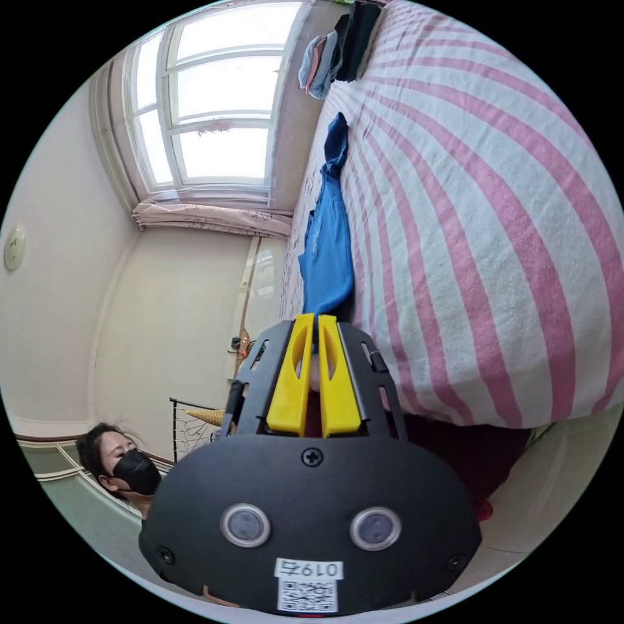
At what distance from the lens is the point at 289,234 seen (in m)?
3.060

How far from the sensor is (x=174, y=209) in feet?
7.941

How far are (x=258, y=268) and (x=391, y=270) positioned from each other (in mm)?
3079

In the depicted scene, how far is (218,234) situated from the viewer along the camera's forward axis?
120.05 inches

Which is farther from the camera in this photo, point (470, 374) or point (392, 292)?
point (392, 292)

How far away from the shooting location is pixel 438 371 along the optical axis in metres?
0.141

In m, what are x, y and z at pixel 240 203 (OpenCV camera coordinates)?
(-1.318, -2.025, 2.756)

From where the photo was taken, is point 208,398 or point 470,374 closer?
point 470,374

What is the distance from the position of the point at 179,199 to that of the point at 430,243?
421.9cm

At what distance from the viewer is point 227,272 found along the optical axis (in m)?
2.913

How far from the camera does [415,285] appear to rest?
17.5 cm

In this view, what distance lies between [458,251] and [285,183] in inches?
122.40

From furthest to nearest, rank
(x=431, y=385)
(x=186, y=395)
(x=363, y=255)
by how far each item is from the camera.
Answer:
(x=186, y=395)
(x=363, y=255)
(x=431, y=385)

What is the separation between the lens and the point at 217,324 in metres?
2.657

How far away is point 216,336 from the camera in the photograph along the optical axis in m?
2.609

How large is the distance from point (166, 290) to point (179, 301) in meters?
0.369

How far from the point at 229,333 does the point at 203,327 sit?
1.476ft

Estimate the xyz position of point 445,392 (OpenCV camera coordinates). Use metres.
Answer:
(0.122, 0.070, 0.137)

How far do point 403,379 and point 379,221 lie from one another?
241 millimetres

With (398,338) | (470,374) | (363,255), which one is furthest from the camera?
(363,255)

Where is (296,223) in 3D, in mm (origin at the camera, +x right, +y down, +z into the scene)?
(-250, -1271, 2286)

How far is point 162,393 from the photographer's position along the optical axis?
216.6 cm

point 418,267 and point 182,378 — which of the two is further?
point 182,378
